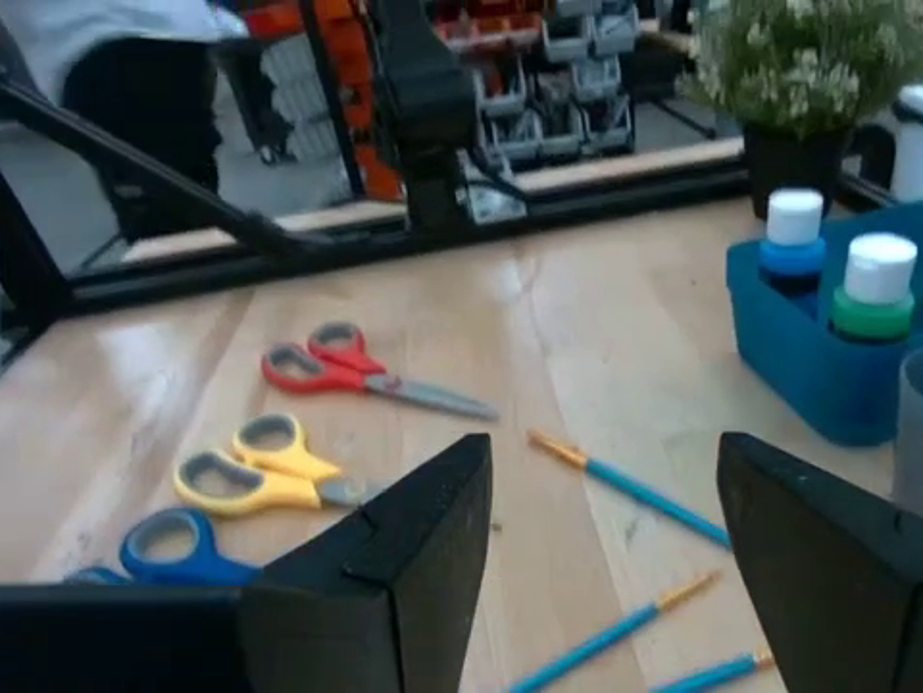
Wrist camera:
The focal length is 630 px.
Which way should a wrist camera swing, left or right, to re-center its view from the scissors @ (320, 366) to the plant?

Right.

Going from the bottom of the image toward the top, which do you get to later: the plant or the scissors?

The plant.

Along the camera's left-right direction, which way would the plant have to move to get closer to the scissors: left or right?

Left.

